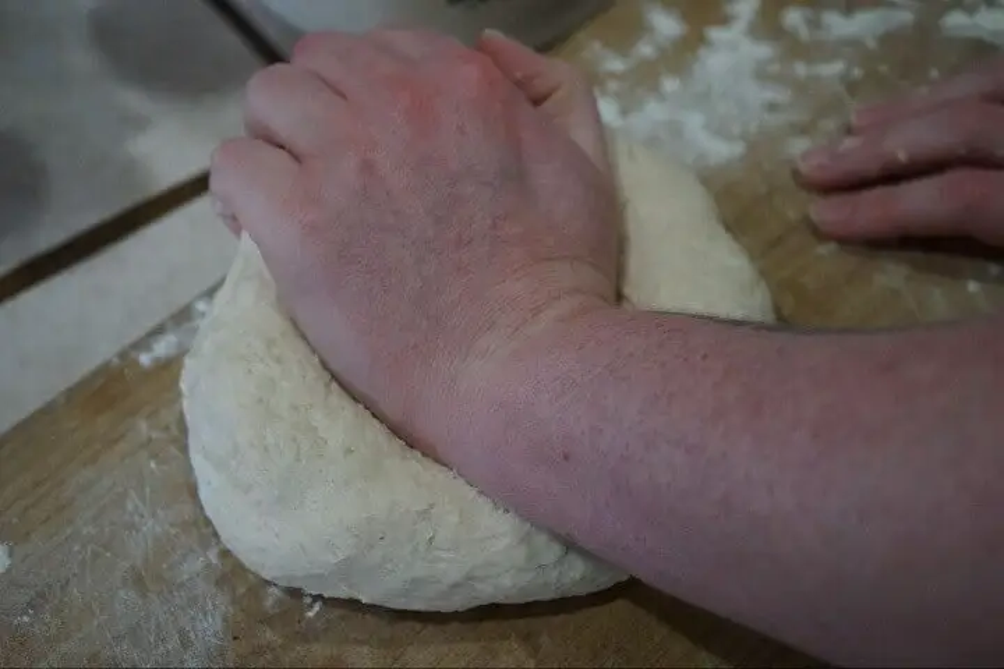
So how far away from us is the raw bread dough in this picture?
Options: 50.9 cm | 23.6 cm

50.9 cm

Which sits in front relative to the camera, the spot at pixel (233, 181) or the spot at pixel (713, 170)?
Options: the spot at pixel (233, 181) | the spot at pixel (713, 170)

the spot at pixel (233, 181)

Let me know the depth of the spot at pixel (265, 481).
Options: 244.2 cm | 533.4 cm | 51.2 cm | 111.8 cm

51.2 cm

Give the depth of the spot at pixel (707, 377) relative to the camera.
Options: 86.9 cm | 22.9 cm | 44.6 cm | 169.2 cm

44.6 cm

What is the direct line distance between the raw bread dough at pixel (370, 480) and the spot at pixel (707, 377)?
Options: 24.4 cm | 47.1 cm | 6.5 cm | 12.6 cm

12.6 cm

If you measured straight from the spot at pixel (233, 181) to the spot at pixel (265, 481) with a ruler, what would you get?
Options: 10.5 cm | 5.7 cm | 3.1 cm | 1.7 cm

10.5 cm

